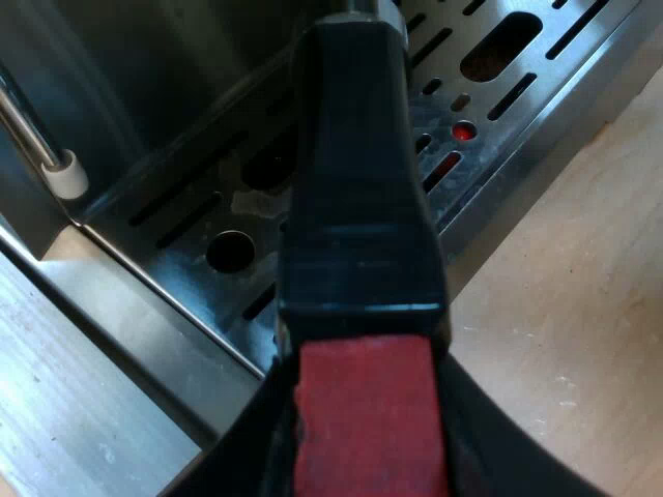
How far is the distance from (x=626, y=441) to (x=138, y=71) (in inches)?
9.68

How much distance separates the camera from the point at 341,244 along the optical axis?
0.10m

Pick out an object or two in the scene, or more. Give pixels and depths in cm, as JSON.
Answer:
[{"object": "steam wand", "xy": [40, 144], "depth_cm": 21.2}, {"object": "drip tray", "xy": [519, 94], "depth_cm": 28.9}]

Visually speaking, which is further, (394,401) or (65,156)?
(65,156)

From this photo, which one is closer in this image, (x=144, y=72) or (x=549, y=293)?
(x=144, y=72)

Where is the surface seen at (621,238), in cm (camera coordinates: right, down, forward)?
(14.1, -1.3, 31.6)

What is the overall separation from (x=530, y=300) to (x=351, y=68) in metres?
0.21

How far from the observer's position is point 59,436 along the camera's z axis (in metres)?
0.22

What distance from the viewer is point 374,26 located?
0.13 meters

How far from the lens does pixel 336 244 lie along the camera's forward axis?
0.314 feet

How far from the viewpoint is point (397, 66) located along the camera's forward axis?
0.12 metres

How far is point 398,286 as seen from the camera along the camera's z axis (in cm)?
9.2

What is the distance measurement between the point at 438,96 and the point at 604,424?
0.527 feet

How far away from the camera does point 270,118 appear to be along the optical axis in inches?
11.12

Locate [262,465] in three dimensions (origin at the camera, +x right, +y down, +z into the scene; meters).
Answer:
(-0.010, 0.026, 0.083)

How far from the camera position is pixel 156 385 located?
0.747 ft

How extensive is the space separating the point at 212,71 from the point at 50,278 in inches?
4.24

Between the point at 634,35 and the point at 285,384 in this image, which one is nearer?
the point at 285,384
